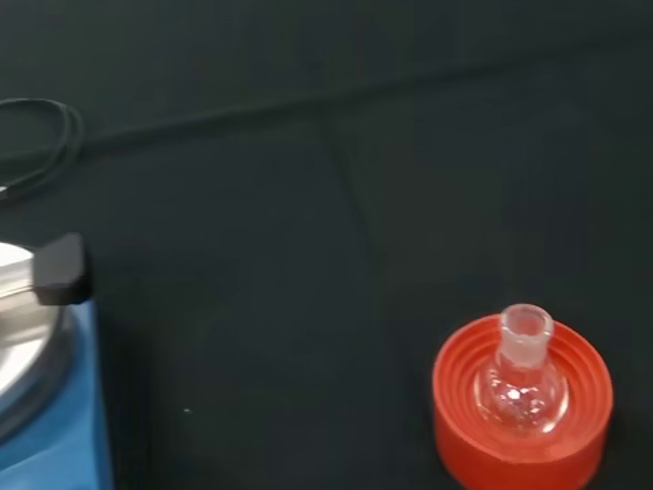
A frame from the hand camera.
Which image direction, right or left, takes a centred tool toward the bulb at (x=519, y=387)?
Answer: right
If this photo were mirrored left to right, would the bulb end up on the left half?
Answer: yes
